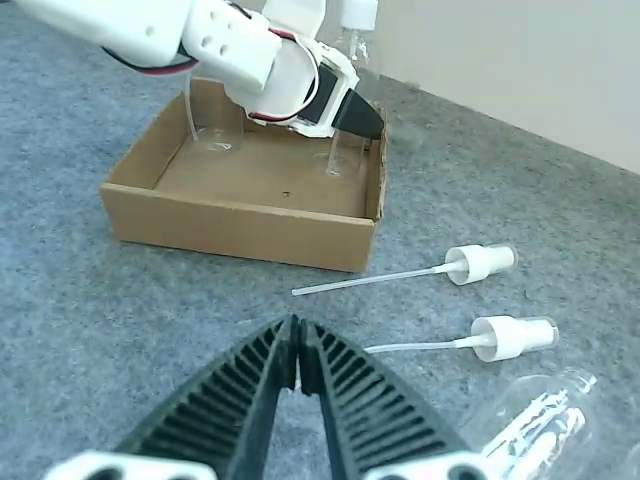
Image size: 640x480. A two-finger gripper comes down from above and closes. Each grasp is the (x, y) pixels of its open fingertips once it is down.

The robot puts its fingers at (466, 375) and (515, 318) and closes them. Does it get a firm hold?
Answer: No

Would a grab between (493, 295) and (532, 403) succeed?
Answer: Yes

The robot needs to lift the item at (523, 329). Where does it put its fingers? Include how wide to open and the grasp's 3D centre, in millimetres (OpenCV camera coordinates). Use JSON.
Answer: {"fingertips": [[493, 314], [523, 383]], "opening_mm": 42, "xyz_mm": [93, 56, 238]}

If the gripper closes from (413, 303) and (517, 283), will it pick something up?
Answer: No

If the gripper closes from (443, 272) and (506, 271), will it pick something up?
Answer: No

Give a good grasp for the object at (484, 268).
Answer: [[403, 270], [541, 269]]

